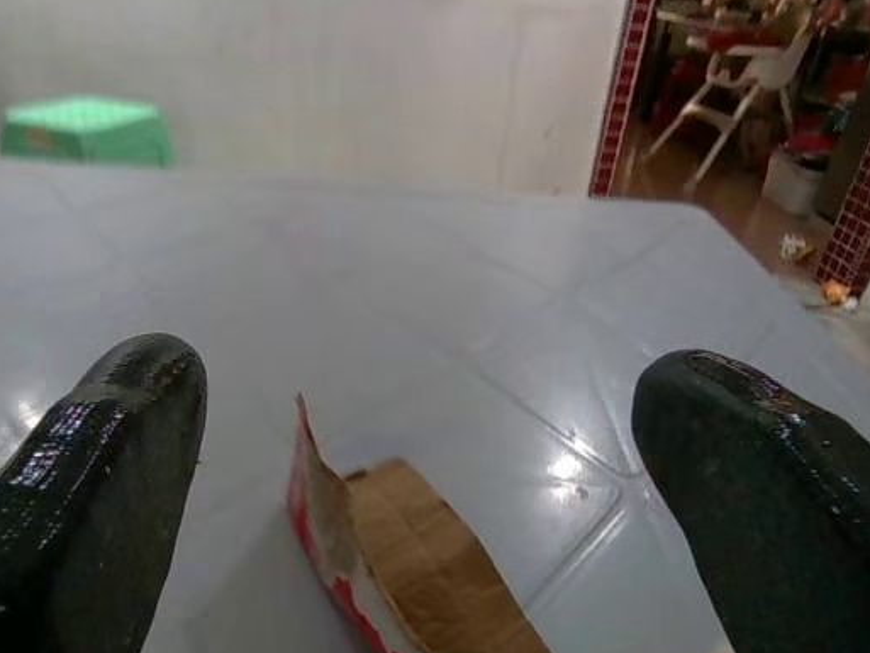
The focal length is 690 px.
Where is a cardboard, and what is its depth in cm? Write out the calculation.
Location: (395, 555)
Opposite edges: (346, 610), (463, 521)
Span in the image = √((463 - 346)² + (610 - 521)²) = 147 px
Physical span ≈ 4.9 cm
Depth = focal length × physical span / span in the image = 690 × 4.9 / 147 = 23.0 cm
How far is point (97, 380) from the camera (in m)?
0.09
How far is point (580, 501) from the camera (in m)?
0.29
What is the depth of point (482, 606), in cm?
21.5
